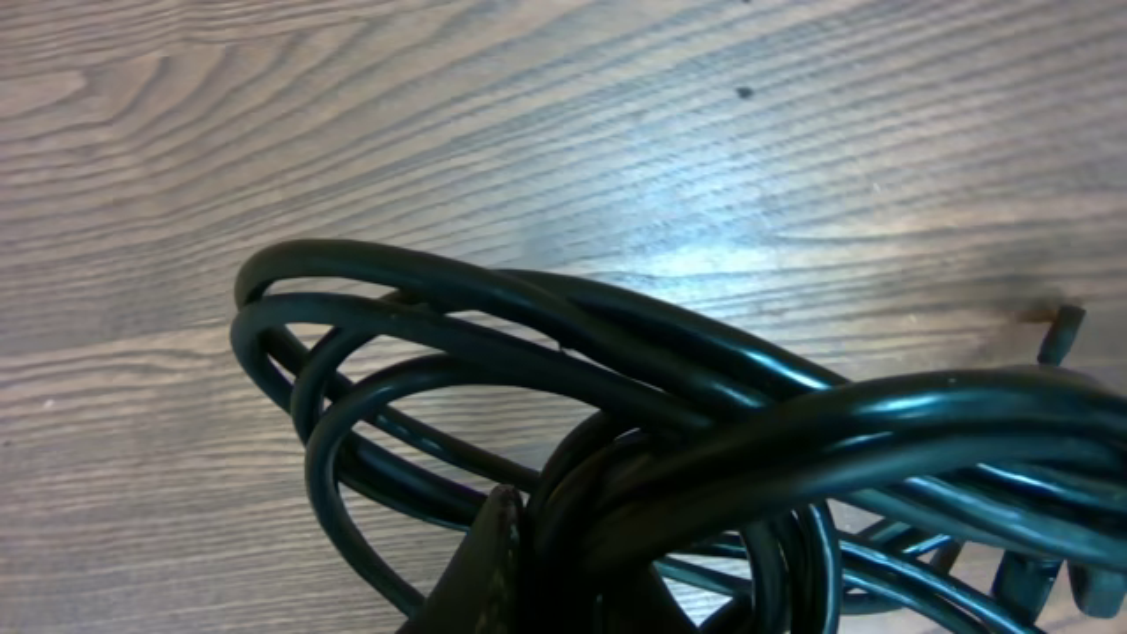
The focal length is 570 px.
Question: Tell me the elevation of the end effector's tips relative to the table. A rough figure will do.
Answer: 144 millimeters

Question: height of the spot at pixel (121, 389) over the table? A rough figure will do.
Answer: 0 millimeters

